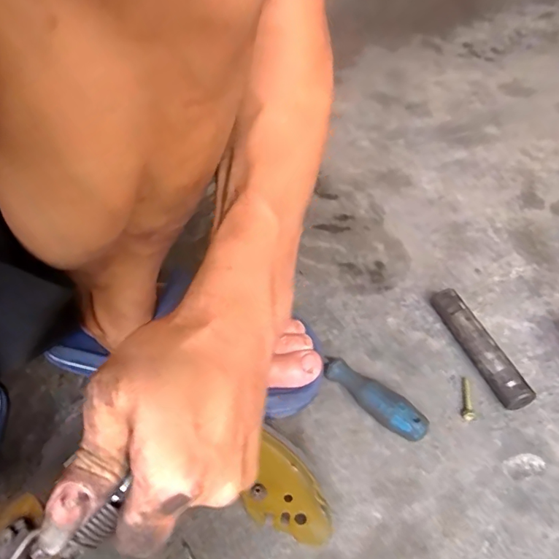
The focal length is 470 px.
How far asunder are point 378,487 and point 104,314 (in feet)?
0.845

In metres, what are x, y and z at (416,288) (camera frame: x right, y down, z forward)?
(0.140, 0.013, 0.509)

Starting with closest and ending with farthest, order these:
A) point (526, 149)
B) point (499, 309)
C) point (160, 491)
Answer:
1. point (160, 491)
2. point (499, 309)
3. point (526, 149)

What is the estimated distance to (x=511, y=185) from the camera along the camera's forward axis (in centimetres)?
61.5

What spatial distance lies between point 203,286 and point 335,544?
24.0cm

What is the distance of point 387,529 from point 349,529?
2.8 centimetres

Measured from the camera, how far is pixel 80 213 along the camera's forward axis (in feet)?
0.627

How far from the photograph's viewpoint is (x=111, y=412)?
0.590 ft

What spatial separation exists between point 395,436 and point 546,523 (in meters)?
0.119

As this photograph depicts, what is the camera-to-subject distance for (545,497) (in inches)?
14.05

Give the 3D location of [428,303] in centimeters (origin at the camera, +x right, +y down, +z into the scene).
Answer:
(14.8, 2.7, 49.2)

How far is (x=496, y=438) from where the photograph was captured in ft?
1.286

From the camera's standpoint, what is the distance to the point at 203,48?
5.90 inches

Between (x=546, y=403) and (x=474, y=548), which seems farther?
(x=546, y=403)

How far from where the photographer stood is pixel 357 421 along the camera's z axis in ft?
1.334

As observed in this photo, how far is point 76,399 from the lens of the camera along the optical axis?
43.6cm

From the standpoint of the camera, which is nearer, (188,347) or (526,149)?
(188,347)

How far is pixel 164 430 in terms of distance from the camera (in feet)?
0.593

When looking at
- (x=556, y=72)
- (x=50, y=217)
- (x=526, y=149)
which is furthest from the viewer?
(x=556, y=72)

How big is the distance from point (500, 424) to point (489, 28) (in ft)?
2.540

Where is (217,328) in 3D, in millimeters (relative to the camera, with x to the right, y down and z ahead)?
(-29, 24, 216)

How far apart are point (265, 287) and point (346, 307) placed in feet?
0.891

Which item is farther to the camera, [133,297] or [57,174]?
[133,297]
